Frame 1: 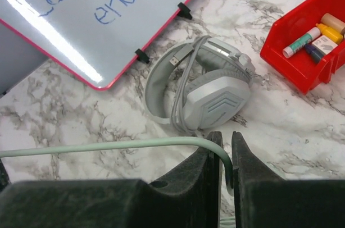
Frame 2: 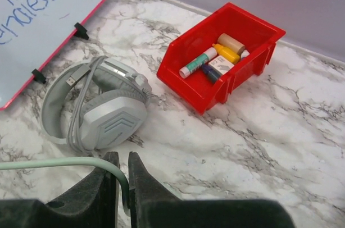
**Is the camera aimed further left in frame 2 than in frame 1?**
no

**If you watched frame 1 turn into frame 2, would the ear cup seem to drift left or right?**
left

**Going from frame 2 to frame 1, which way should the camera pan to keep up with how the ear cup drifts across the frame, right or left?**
right

